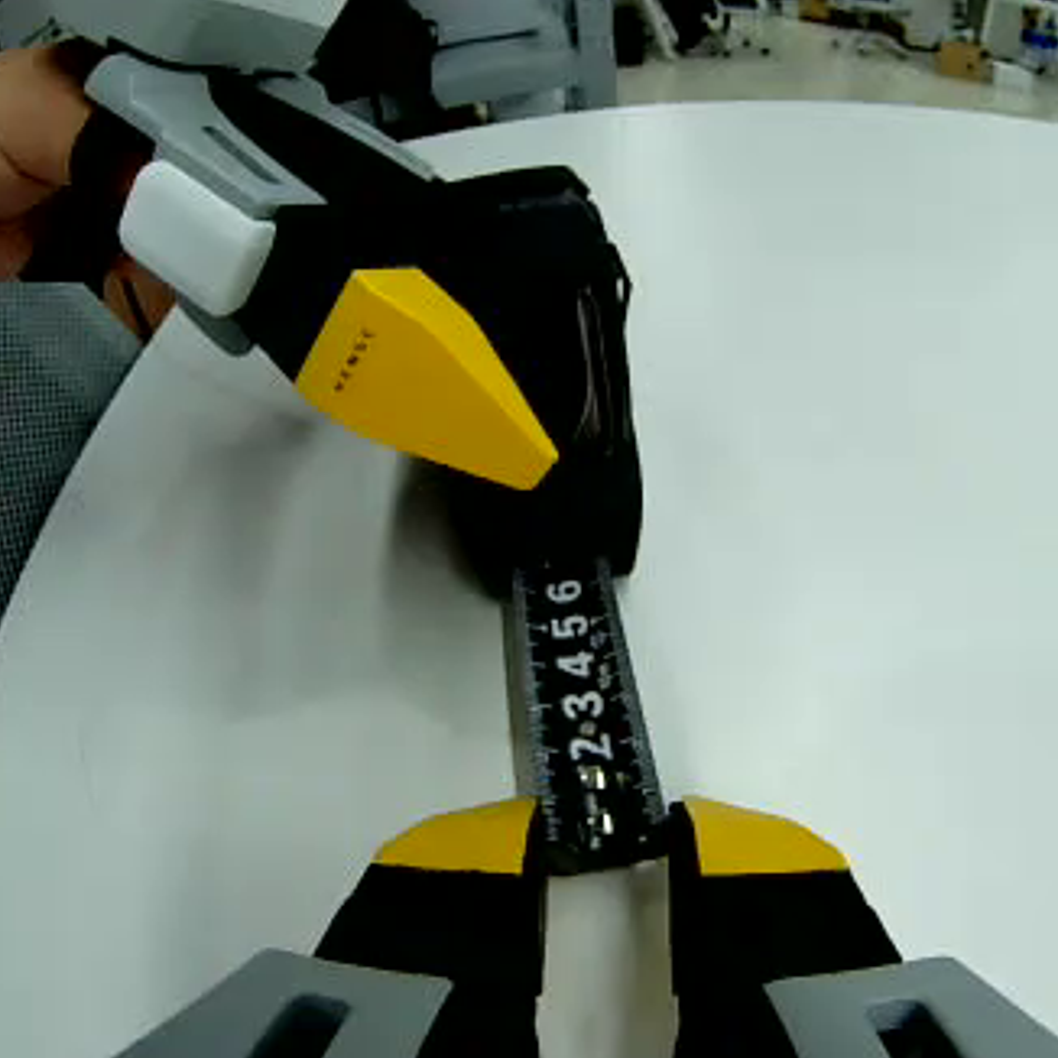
Input: How much is the width of the tape measure at (572, 670)?
A. 2.2 cm
B. 4.2 cm
C. 8.0 cm
D. 15.0 cm
Output: A
Input: Quick one: depth of the tape measure at (572, 670)?
A. 4.6 cm
B. 8.0 cm
C. 14.0 cm
Output: C
